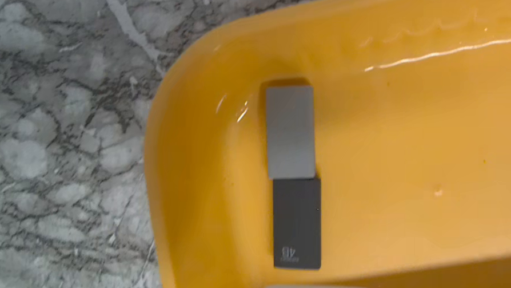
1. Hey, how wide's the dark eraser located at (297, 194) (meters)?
The real-world width of the dark eraser located at (297, 194) is close to 0.024 m.
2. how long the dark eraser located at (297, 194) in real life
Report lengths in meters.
The real-world length of the dark eraser located at (297, 194) comes to approximately 0.043 m.
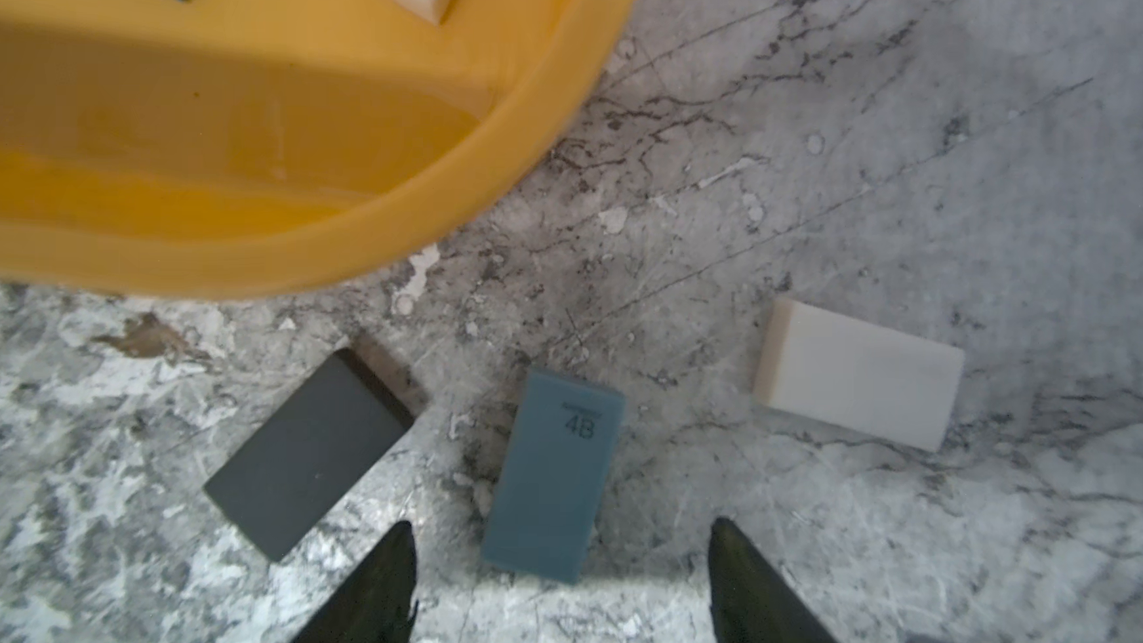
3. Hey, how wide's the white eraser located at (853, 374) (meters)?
The real-world width of the white eraser located at (853, 374) is close to 0.025 m.
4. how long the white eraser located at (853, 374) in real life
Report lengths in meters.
The real-world length of the white eraser located at (853, 374) comes to approximately 0.047 m.
